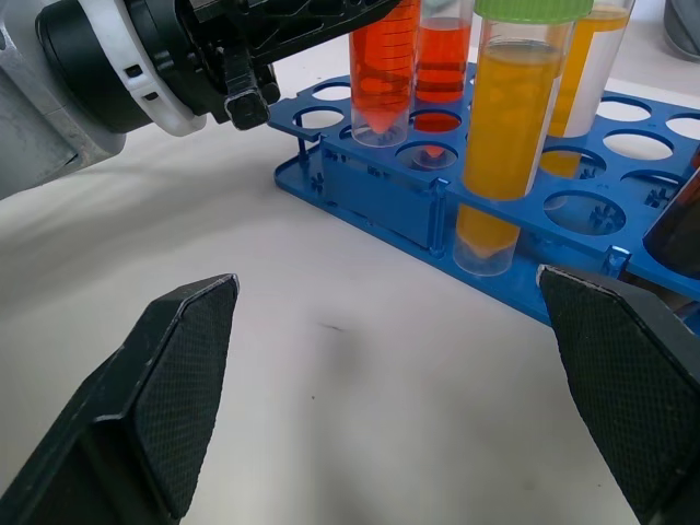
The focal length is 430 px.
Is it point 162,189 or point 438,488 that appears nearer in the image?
point 438,488

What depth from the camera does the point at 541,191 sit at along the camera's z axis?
172 mm

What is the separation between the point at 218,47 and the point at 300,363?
12.0cm

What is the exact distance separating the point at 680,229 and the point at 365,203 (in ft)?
0.418

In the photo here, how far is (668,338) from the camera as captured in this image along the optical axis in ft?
0.212

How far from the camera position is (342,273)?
20.7 centimetres

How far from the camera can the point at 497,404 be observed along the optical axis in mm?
150

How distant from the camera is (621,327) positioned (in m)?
0.072

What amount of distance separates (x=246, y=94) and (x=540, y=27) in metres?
0.093

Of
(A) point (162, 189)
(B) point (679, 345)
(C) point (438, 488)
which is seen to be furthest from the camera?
(A) point (162, 189)

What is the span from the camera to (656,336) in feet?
0.214

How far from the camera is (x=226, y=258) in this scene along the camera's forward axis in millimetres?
218

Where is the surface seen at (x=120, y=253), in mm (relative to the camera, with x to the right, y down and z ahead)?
(-117, -5, 224)

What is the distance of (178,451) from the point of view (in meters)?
0.068

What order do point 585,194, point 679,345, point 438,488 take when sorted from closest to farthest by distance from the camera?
1. point 679,345
2. point 438,488
3. point 585,194

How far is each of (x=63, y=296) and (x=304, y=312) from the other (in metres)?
0.115

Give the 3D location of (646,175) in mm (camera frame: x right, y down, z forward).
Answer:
(128, -37, 181)

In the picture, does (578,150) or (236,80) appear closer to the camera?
(236,80)

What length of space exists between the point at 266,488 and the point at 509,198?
0.135m

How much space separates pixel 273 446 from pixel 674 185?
189 millimetres

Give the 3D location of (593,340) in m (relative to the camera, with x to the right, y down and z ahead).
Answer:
(0.046, 0.015, 0.080)

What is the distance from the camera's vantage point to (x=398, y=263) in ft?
0.694
